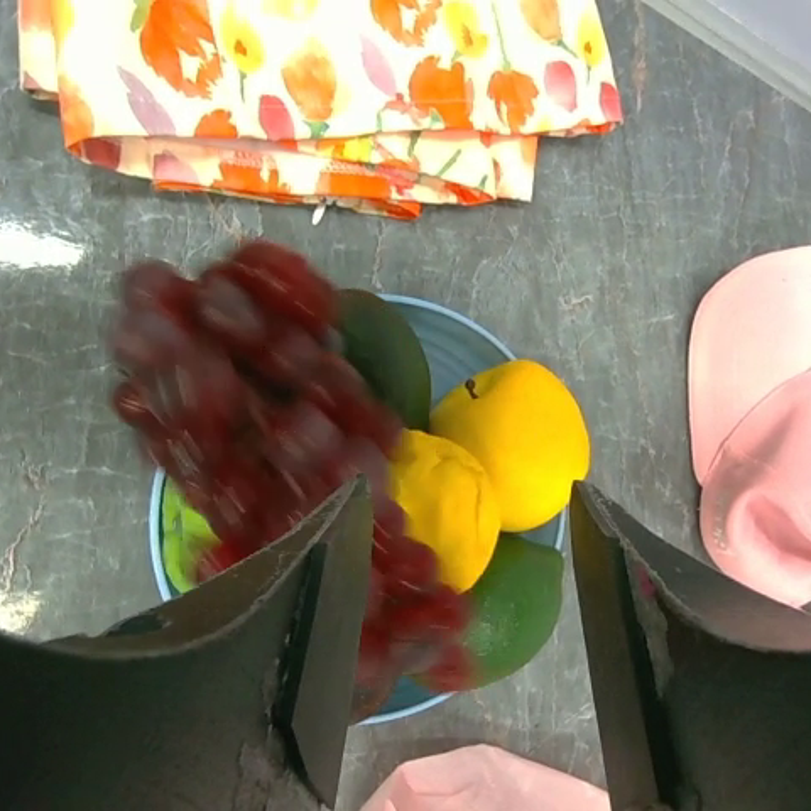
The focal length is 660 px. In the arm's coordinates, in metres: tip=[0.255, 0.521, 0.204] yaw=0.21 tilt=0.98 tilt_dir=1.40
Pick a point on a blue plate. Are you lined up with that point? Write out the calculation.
Blue plate: at (458, 347)
Where the gripper would land if lowered straight down: (375, 478)
Gap right in the image ≈ 0.081 m
Gap up in the image ≈ 0.054 m
Image right, in the arm's axes = (cos(yaw), sin(yaw)) = (cos(0.21), sin(0.21)) = (0.978, 0.208)
Image up, in the arm's axes = (-sin(yaw), cos(yaw)) = (-0.208, 0.978)
Move = gap right * image right + gap up * image up = 0.081 * (0.978, 0.208) + 0.054 * (-0.208, 0.978) = (0.068, 0.070) m
New position = tip + move = (0.255, 0.521) + (0.068, 0.070) = (0.323, 0.591) m
Length of the move = sqrt(0.068^2 + 0.070^2) = 0.098 m
Lined up (within 0.02 m)? 0.098 >= 0.02, so no
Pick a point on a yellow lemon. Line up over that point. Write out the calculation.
Yellow lemon: at (440, 485)
Where the gripper would land if lowered straight down: (375, 478)
Gap right in the image ≈ 0.035 m
Gap up in the image ≈ -0.007 m
Image right, in the arm's axes = (cos(yaw), sin(yaw)) = (cos(0.21), sin(0.21)) = (0.978, 0.208)
Image up, in the arm's axes = (-sin(yaw), cos(yaw)) = (-0.208, 0.978)
Move = gap right * image right + gap up * image up = 0.035 * (0.978, 0.208) + (-0.007) * (-0.208, 0.978) = (0.036, 0.000) m
New position = tip + move = (0.255, 0.521) + (0.036, 0.000) = (0.291, 0.521) m
Length of the move = sqrt(0.036^2 + 0.000^2) = 0.036 m
Already lined up (within 0.02 m)? 0.036 >= 0.02, so no
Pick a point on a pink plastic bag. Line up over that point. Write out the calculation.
Pink plastic bag: at (473, 778)
Where the gripper would land if lowered straight down: (375, 478)
Gap right in the image ≈ 0.087 m
Gap up in the image ≈ -0.162 m
Image right, in the arm's axes = (cos(yaw), sin(yaw)) = (cos(0.21), sin(0.21)) = (0.978, 0.208)
Image up, in the arm's axes = (-sin(yaw), cos(yaw)) = (-0.208, 0.978)
Move = gap right * image right + gap up * image up = 0.087 * (0.978, 0.208) + (-0.162) * (-0.208, 0.978) = (0.119, -0.140) m
New position = tip + move = (0.255, 0.521) + (0.119, -0.140) = (0.374, 0.381) m
Length of the move = sqrt(0.119^2 + (-0.140)^2) = 0.184 m
Already lined up (within 0.02 m)? 0.184 >= 0.02, so no
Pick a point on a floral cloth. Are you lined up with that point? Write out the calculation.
Floral cloth: at (369, 105)
Where the gripper would land if lowered straight down: (375, 478)
Gap right in the image ≈ 0.032 m
Gap up in the image ≈ 0.164 m
Image right, in the arm's axes = (cos(yaw), sin(yaw)) = (cos(0.21), sin(0.21)) = (0.978, 0.208)
Image up, in the arm's axes = (-sin(yaw), cos(yaw)) = (-0.208, 0.978)
Move = gap right * image right + gap up * image up = 0.032 * (0.978, 0.208) + 0.164 * (-0.208, 0.978) = (-0.003, 0.167) m
New position = tip + move = (0.255, 0.521) + (-0.003, 0.167) = (0.252, 0.688) m
Length of the move = sqrt((-0.003)^2 + 0.167^2) = 0.167 m
Lined up (within 0.02 m)? 0.167 >= 0.02, so no
